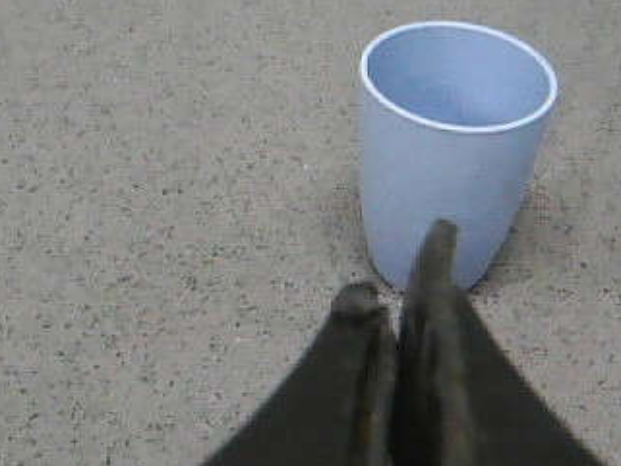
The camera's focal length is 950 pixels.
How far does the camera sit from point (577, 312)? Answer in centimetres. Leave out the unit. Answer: 41.9
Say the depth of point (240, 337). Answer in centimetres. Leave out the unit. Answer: 40.4
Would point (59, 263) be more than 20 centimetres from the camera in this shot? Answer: Yes
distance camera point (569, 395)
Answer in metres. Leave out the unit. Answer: 0.386
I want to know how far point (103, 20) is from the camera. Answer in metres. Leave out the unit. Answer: 0.580
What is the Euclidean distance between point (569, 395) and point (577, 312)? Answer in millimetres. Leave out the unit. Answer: 47
